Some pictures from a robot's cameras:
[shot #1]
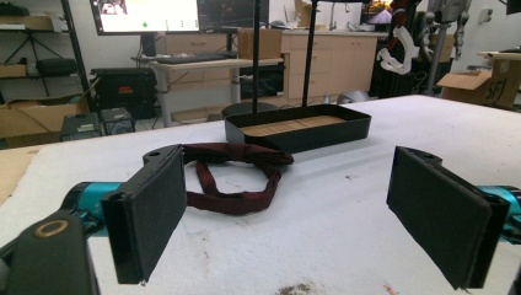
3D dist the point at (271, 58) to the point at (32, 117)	6 feet.
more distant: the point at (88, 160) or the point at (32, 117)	The point at (32, 117).
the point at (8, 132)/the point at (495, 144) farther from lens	The point at (8, 132).
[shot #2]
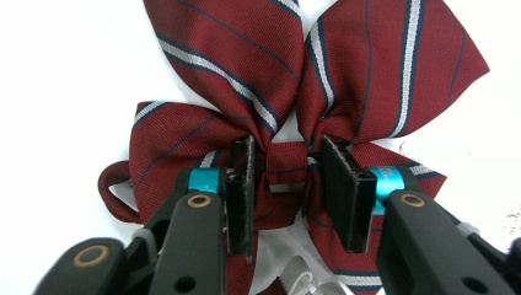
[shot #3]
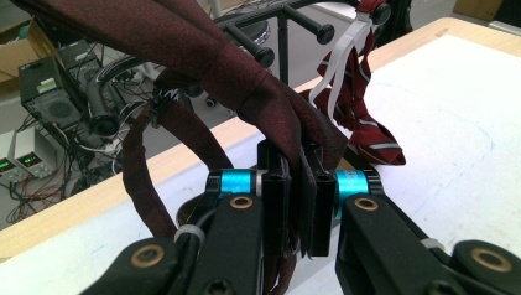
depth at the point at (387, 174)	1 foot.
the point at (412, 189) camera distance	1 foot.
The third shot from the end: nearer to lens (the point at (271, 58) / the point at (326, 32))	The point at (271, 58).
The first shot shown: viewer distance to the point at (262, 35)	5 feet.
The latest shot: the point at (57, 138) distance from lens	4 feet.
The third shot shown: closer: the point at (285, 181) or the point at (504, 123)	The point at (285, 181).
